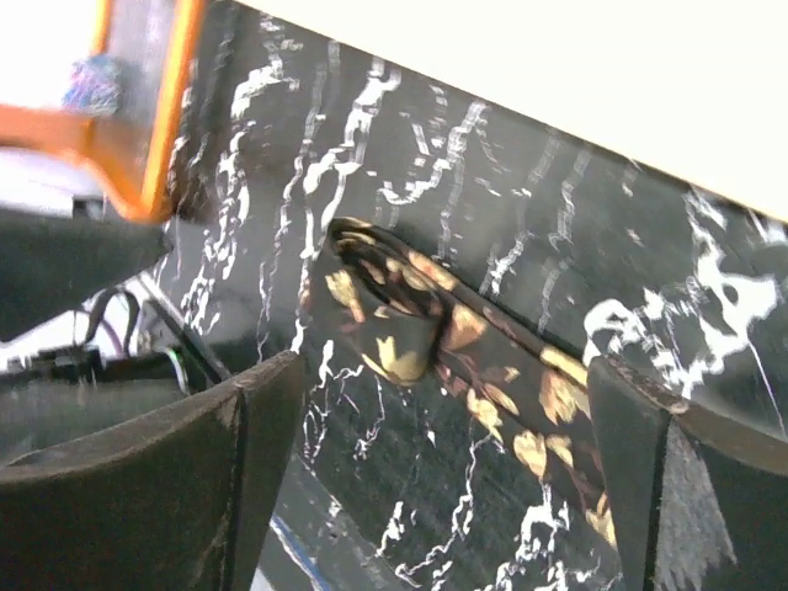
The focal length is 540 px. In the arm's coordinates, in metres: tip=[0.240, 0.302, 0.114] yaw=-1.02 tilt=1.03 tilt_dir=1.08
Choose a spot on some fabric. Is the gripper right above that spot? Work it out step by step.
Fabric: pixel (421, 326)
Where the gripper would land: (601, 334)
Gap right in the image ≈ -0.075 m
Gap up in the image ≈ 0.002 m
Image right, in the arm's axes = (cos(yaw), sin(yaw)) = (cos(-1.02), sin(-1.02)) = (0.523, -0.852)
Image up, in the arm's axes = (-sin(yaw), cos(yaw)) = (0.852, 0.523)
Move = gap right × image right + gap up × image up = -0.075 × (0.523, -0.852) + 0.002 × (0.852, 0.523) = (-0.038, 0.065) m
Target = tip + move = (0.240, 0.302) + (-0.038, 0.065) = (0.202, 0.367) m
Length of the move = √((-0.038)² + 0.065²) = 0.075 m
Lined up (within 0.02 m)? 0.075 ≥ 0.02, so no
